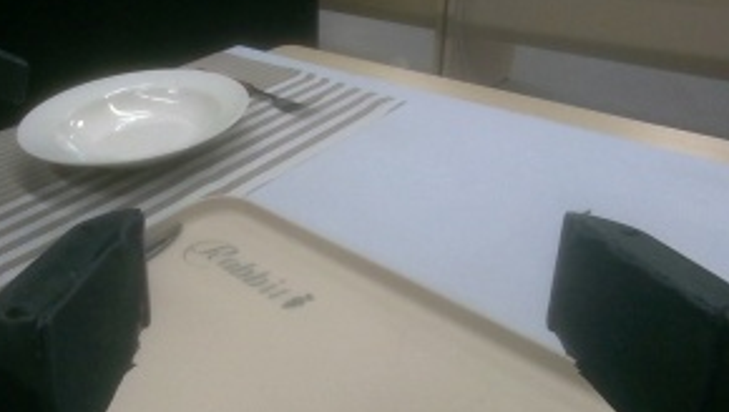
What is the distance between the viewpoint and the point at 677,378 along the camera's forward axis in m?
0.077

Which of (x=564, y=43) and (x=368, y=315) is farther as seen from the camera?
(x=564, y=43)

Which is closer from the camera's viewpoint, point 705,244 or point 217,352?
point 217,352

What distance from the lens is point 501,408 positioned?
0.893 ft

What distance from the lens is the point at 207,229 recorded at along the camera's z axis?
387mm

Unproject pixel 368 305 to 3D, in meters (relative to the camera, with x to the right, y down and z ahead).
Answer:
(0.001, 0.059, 0.328)

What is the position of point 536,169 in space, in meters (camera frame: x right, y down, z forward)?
(0.141, -0.030, 0.475)

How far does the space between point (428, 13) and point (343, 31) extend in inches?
10.19

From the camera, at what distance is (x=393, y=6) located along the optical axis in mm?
1388

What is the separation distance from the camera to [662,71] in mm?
1156

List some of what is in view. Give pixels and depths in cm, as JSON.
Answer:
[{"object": "tray", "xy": [333, 378], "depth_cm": 28.3}, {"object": "white plate", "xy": [129, 114], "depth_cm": 53.5}]

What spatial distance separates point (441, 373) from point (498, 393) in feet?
0.095

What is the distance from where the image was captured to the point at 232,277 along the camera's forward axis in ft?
1.132

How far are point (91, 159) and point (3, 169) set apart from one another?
94 mm

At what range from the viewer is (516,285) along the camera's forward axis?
35.3cm

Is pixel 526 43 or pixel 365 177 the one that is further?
pixel 526 43

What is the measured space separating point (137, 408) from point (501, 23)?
1.208 metres

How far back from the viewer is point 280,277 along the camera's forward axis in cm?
34.6
